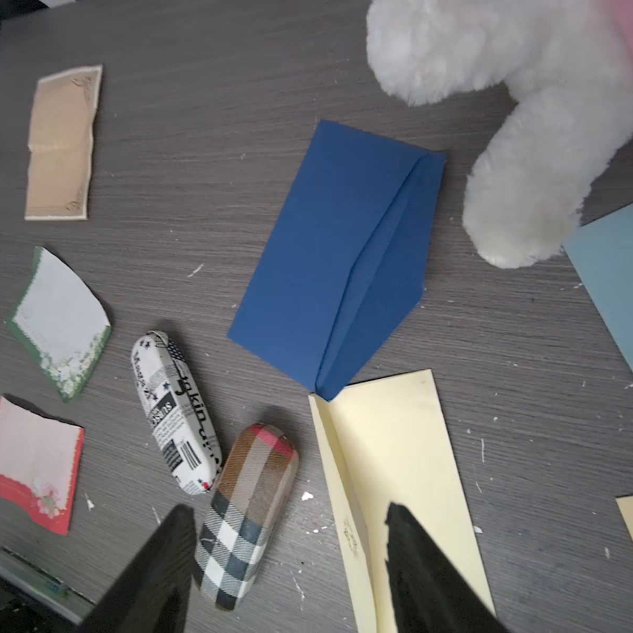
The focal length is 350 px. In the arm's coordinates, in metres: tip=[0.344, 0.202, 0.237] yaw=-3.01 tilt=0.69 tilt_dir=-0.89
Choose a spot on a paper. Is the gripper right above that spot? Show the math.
Paper: at (380, 429)
Where the gripper would land: (404, 414)
Error right in the image ≈ -0.020 m
Error up in the image ≈ -0.013 m
Image right, in the arm's axes = (cos(yaw), sin(yaw)) = (cos(-3.01), sin(-3.01)) = (-0.991, -0.131)
Image up, in the arm's axes = (-sin(yaw), cos(yaw)) = (0.131, -0.991)
Move = error right × image right + error up × image up = -0.020 × (-0.991, -0.131) + (-0.013) × (0.131, -0.991) = (0.018, 0.016) m
New position = tip + move = (0.344, 0.202) + (0.018, 0.016) = (0.362, 0.218) m
Distance to move = √(0.018² + 0.016²) = 0.024 m
Lined up (within 0.02 m)? 0.024 ≥ 0.02, so no
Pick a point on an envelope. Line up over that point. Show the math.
Envelope: at (334, 291)
Where the gripper would land: (404, 414)
Error right in the image ≈ -0.059 m
Error up in the image ≈ 0.102 m
Image right, in the arm's axes = (cos(yaw), sin(yaw)) = (cos(-3.01), sin(-3.01)) = (-0.991, -0.131)
Image up, in the arm's axes = (-sin(yaw), cos(yaw)) = (0.131, -0.991)
Move = error right × image right + error up × image up = -0.059 × (-0.991, -0.131) + 0.102 × (0.131, -0.991) = (0.072, -0.093) m
New position = tip + move = (0.344, 0.202) + (0.072, -0.093) = (0.416, 0.109) m
Distance to move = √(0.072² + (-0.093)²) = 0.118 m
Lined up already (within 0.02 m)? 0.118 ≥ 0.02, so no
